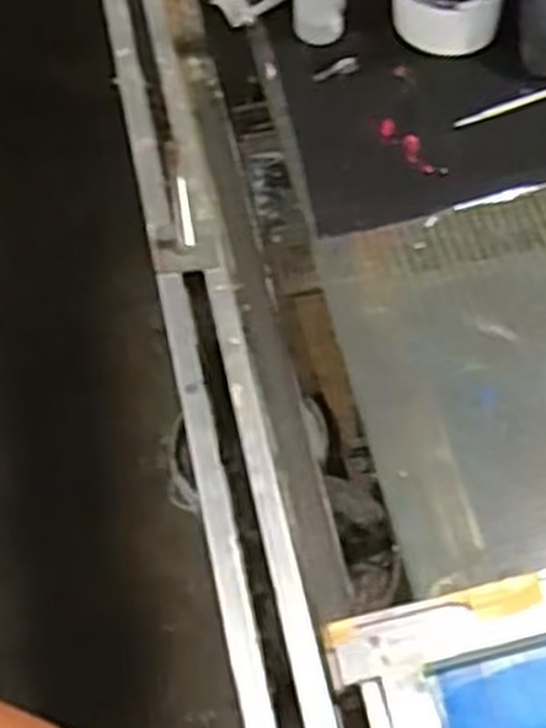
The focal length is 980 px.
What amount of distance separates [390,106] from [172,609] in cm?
87.8

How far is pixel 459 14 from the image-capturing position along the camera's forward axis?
32.88 inches

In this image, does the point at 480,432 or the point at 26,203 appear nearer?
the point at 480,432

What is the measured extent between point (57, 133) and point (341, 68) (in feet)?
3.711

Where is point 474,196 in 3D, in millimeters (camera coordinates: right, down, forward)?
(167, -139, 797)

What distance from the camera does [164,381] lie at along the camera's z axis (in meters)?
1.646

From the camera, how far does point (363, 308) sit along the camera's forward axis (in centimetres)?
75.4

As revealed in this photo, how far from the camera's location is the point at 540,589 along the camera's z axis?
612 millimetres

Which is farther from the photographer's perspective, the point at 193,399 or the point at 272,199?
the point at 272,199

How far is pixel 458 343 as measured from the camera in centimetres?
73.2

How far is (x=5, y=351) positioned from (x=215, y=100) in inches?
36.01

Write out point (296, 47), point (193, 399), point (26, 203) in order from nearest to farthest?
point (193, 399) → point (296, 47) → point (26, 203)

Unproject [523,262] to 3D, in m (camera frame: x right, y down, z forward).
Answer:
(0.198, -0.080, 0.759)

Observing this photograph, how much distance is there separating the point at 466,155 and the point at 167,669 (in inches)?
35.90

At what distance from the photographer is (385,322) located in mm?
748

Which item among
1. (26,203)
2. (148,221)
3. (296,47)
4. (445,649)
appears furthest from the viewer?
(26,203)

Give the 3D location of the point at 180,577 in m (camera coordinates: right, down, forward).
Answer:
(-0.132, 0.312, 1.472)

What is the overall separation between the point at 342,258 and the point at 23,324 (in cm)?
103.0

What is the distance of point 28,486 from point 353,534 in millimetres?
648

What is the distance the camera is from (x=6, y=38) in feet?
6.220

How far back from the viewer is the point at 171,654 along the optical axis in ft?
4.700

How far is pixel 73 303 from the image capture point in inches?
72.21

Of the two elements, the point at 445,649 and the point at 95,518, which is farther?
the point at 95,518
